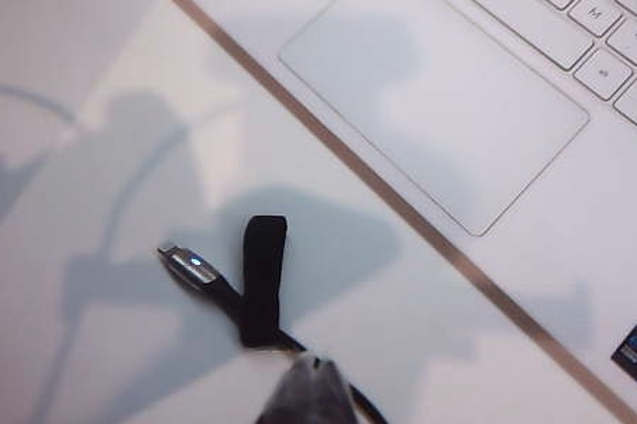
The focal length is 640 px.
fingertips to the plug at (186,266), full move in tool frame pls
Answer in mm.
62 mm to the left; 90 mm down; 113 mm forward
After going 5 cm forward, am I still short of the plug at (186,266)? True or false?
True
